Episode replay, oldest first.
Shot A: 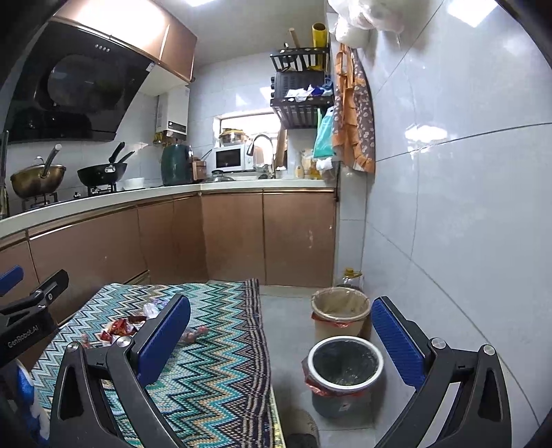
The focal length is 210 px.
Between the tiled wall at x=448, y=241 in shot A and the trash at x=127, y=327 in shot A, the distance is 69.1 centimeters.
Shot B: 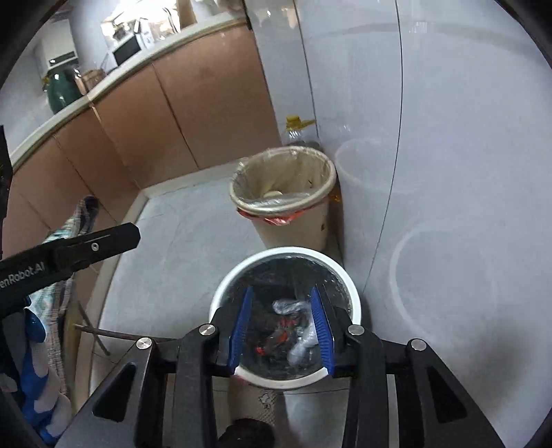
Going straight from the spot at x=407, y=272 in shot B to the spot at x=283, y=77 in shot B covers 67.8 centimeters.
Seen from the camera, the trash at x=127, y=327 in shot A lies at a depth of 34.0 centimeters.
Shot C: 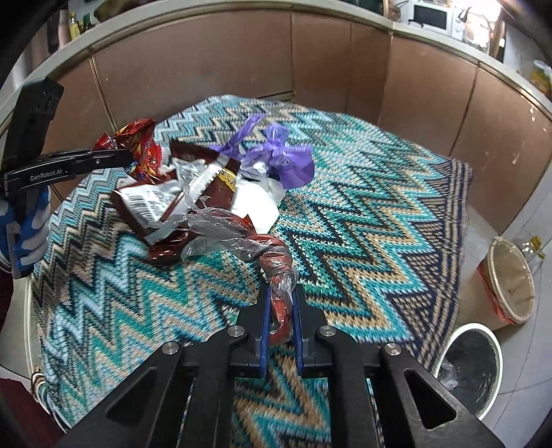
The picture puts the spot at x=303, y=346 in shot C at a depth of 7.2 centimeters.
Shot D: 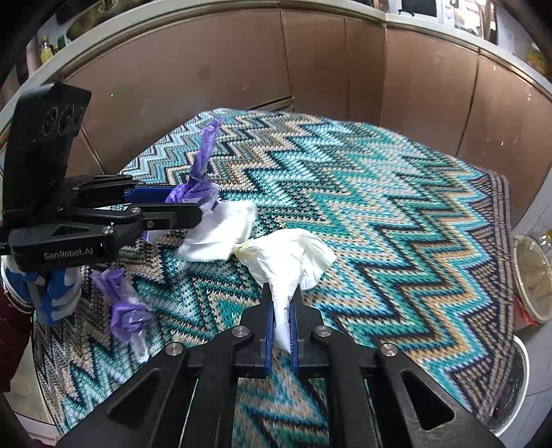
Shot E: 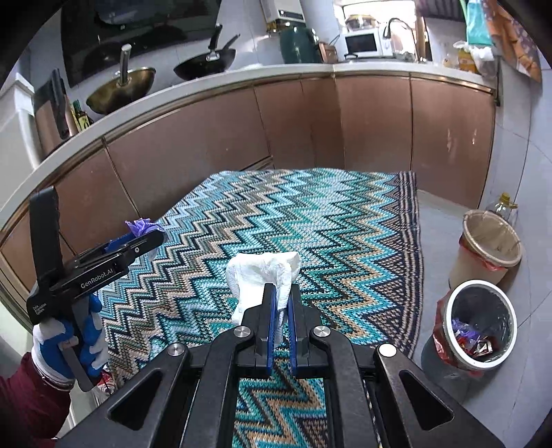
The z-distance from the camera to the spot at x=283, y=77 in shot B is 55.9 centimeters.
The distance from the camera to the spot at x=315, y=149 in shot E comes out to 105.4 centimeters.
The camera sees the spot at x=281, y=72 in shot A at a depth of 117.8 centimeters.
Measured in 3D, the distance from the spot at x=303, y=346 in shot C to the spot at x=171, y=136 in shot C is 40.6 centimeters.
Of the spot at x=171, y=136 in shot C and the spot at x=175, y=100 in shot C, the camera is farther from the spot at x=175, y=100 in shot C.
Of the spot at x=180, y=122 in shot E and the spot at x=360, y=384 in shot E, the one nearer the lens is the spot at x=360, y=384 in shot E.
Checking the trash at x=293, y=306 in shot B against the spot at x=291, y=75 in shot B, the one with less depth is the trash at x=293, y=306 in shot B.
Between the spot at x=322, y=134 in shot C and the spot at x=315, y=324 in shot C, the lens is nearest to the spot at x=315, y=324 in shot C.
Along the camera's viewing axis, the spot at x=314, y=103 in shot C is 69.6 centimeters out.
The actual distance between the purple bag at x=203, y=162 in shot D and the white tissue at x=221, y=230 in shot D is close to 5.5 centimeters.
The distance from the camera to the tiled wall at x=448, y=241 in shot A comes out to 32.7 centimeters.
